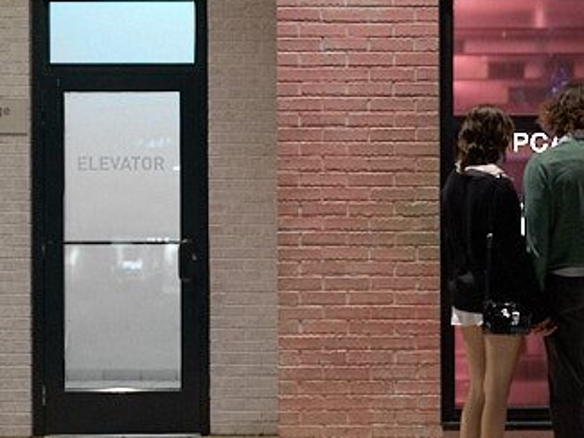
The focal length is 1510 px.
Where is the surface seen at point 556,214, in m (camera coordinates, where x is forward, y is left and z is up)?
(7.15, -1.26, 0.02)

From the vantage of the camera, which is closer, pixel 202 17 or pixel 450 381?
pixel 450 381

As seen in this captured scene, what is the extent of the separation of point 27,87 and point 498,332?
4412mm

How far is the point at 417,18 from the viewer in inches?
313

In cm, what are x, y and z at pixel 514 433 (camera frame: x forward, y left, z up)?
(800, -119, -114)

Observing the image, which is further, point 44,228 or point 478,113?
point 44,228

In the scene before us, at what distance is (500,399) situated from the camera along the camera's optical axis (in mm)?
7238

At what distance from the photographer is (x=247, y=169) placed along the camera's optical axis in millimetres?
10275

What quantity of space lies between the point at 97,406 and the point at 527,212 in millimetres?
4232

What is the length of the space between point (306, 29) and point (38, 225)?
10.4ft

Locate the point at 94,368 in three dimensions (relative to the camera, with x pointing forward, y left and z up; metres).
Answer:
(10.36, 1.35, -1.03)

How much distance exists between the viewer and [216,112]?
1025cm

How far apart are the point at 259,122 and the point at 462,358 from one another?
279 centimetres

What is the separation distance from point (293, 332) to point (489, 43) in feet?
6.20

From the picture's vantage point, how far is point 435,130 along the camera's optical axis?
7.97 meters

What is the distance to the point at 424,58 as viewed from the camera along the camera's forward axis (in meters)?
7.95

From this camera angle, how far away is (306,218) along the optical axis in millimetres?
7959

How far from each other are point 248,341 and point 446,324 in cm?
257

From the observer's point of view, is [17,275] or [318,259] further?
[17,275]

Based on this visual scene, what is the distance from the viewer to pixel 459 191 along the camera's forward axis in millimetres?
7263

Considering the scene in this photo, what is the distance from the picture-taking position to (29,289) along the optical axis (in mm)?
10259
